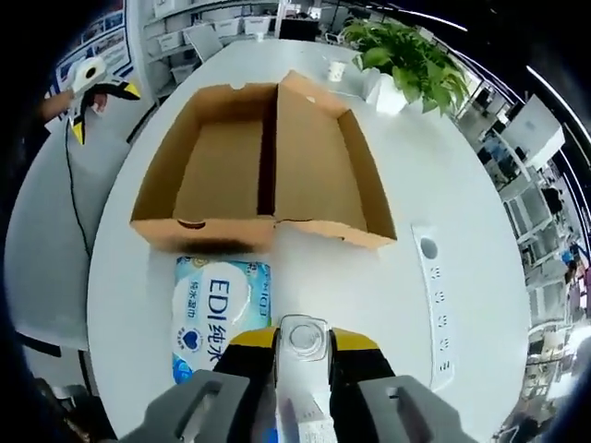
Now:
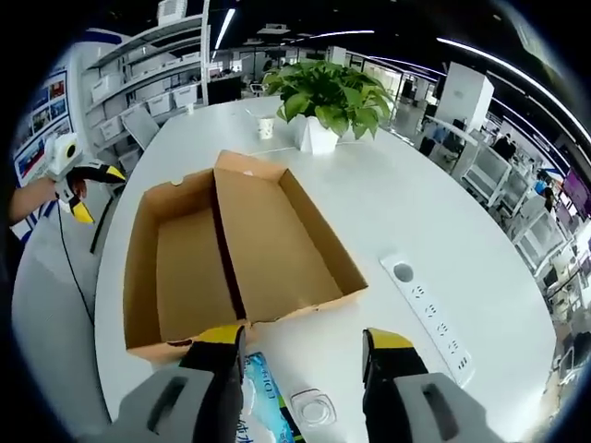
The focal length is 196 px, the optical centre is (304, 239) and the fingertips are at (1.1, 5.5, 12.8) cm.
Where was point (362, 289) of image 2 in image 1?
[390, 238]
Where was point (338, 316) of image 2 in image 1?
[357, 257]
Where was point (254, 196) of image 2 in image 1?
[312, 123]
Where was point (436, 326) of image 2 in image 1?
[438, 315]
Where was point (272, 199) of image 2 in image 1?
[329, 133]
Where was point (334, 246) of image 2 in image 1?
[376, 192]
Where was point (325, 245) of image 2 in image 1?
[367, 190]
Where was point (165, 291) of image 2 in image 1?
[191, 181]
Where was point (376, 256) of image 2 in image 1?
[410, 222]
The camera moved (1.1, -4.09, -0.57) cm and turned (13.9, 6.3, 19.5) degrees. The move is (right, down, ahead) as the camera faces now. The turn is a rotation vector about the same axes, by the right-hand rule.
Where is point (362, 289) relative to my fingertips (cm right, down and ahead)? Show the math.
Match in image 1: (390, 238)
Lens distortion: too large to triangulate
Depth by eye ≈ 25.1 cm
Right of the camera ≈ 7.8 cm
Down from the camera ≈ 6.8 cm
Offset = (right, down, depth) - fingertips = (7.8, 6.8, 25.1) - (1.1, 5.5, 12.8) = (6.7, 1.3, 12.3) cm
Between the fingers? no
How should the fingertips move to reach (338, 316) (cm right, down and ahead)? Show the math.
Match in image 1: (357, 257)
Lens distortion: too large to triangulate
Depth by eye ≈ 26.2 cm
Right of the camera ≈ 4.8 cm
Down from the camera ≈ 11.0 cm
Offset = (right, down, depth) - fingertips = (4.8, 11.0, 26.2) - (1.1, 5.5, 12.8) = (3.7, 5.5, 13.4) cm
Between the fingers? no
